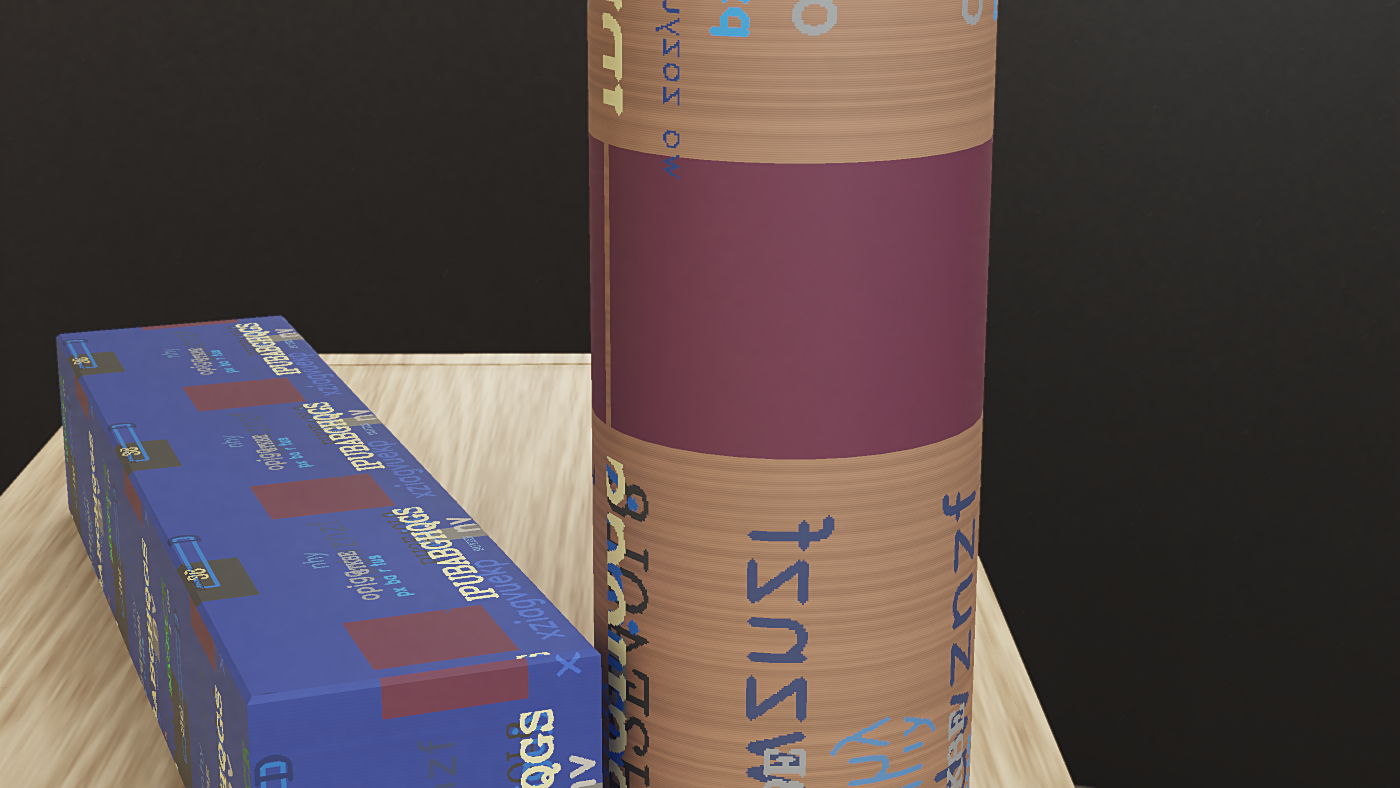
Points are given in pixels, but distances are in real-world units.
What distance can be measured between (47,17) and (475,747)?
13.194 feet

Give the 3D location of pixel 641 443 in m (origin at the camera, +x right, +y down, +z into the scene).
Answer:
(-0.008, 0.006, 0.298)

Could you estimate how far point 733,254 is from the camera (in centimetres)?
28.4

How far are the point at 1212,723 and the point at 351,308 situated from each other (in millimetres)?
1634

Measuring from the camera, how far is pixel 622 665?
1.017ft

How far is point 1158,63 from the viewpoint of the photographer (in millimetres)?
3568

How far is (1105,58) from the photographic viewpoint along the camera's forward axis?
3589 millimetres

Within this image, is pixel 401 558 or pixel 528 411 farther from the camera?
pixel 528 411

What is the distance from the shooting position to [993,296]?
3736 millimetres

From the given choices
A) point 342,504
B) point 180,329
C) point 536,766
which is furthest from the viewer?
point 180,329

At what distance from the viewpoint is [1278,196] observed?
356.8 centimetres

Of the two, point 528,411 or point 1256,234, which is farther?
point 1256,234

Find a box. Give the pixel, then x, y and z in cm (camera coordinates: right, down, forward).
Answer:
[307, 577], at (-5.6, 2.6, 32.8)

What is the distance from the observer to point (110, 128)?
13.499 feet

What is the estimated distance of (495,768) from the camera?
30.1 centimetres

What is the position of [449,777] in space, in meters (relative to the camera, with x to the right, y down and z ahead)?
(-0.032, 0.049, 0.299)

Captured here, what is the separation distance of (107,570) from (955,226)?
196 millimetres

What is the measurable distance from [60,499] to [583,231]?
343.7 centimetres
